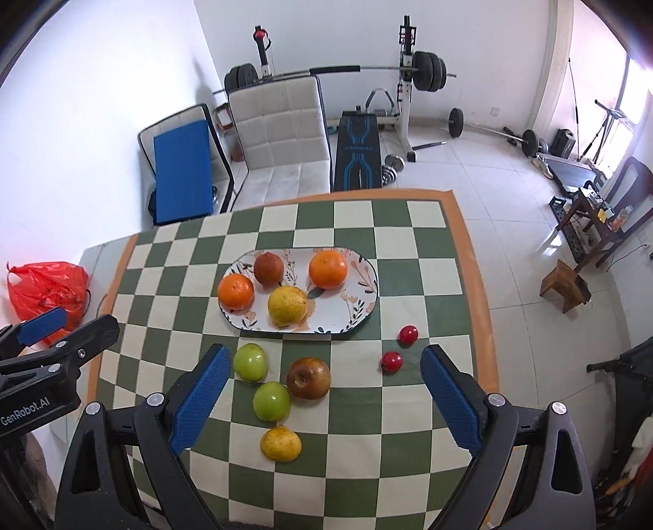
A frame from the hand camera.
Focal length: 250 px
In camera-relative terms, what left/right, up/down and forward/back movement carries the red apple at (309, 376) to the position of the orange at (327, 267)?
a: 0.025 metres right, 0.150 metres up, 0.075 metres forward
b: 0.025 metres right, 0.150 metres down, 0.075 metres forward
c: 0.025 metres left, 0.150 metres down, 0.075 metres forward
d: 0.025 metres left, 0.150 metres up, 0.075 metres forward
a
I'm curious, is the orange at (327, 267) narrower than 0.02 metres?
a: No
b: Yes
a
If the orange at (327, 267) marks the destination, how far should the fruit-bearing plate at (338, 310) travel left/right, up/down and forward/back as the camera sees it?
a: 0.019 metres left, 0.069 metres down, 0.014 metres back
b: 0.019 metres left, 0.069 metres up, 0.014 metres back
b
